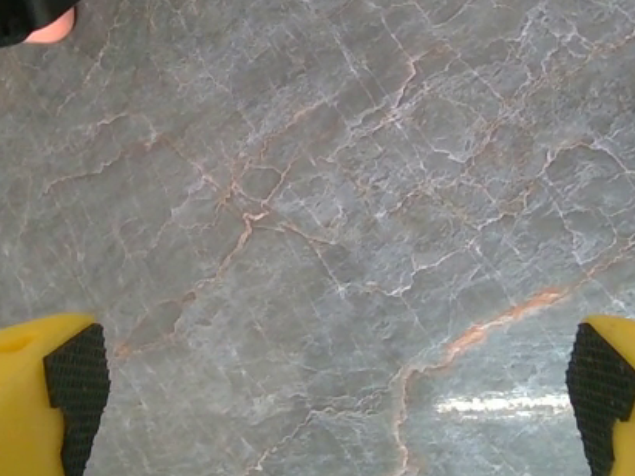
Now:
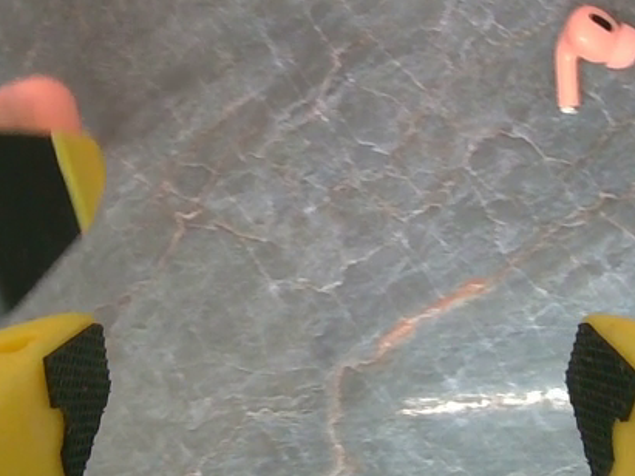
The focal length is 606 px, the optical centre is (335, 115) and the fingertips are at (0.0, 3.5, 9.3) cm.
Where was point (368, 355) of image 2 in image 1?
[437, 359]
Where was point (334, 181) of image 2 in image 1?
[406, 187]
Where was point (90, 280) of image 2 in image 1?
[155, 276]
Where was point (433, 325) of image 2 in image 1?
[504, 332]
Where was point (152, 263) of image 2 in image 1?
[217, 262]
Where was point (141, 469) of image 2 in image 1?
[201, 460]
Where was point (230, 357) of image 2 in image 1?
[295, 356]
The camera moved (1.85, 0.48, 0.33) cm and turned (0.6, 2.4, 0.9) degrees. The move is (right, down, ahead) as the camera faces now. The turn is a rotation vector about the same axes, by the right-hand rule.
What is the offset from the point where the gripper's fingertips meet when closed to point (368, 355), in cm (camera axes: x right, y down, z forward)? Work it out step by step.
Same point in image 1: (437, 359)
Lens distortion: small
Corrected for the turn = (437, 359) rotated by (-0.6, -2.4, -0.9) degrees = (415, 363)
Disparity in x = 415 - 368 = 47 px
Pixels from centre = 415 - 335 = 80 px
Depth = (focal length * move right - pixels from centre * move ahead) / disparity = (606 * 1.85 - 80 * 0.33) / 47 = (1121.1 - 26.4) / 47 = 1094.7 / 47 = 23.3 cm
Right of the camera = (x - centre x) * depth / focal length = (368 - 335) * 23.3 / 606 = 1.3 cm
Down from the camera = (y - centre y) * depth / focal length = (355 - 115) * 23.3 / 606 = 9.2 cm
From the fingertips = (right, down, depth) - fingertips = (1.3, 9.2, 23.3) - (0.0, 3.5, 9.3) = (1.3, 5.7, 14.0) cm
Between the fingers? no
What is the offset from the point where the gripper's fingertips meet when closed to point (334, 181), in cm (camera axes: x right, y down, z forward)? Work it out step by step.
Same point in image 1: (406, 187)
Lens distortion: small
Corrected for the turn = (406, 187) rotated by (-0.6, -2.4, -0.9) degrees = (382, 192)
Disparity in x = 382 - 334 = 48 px
Pixels from centre = 382 - 335 = 47 px
Depth = (focal length * move right - pixels from centre * move ahead) / disparity = (606 * 1.85 - 47 * 0.33) / 48 = (1121.1 - 15.51) / 48 = 1105.59 / 48 = 23.0 cm
Right of the camera = (x - centre x) * depth / focal length = (334 - 335) * 23.0 / 606 = 0.0 cm
Down from the camera = (y - centre y) * depth / focal length = (181 - 115) * 23.0 / 606 = 2.5 cm
From the fingertips = (right, down, depth) - fingertips = (0.0, 2.5, 23.0) - (0.0, 3.5, 9.3) = (0.0, -1.0, 13.7) cm
Between the fingers? no
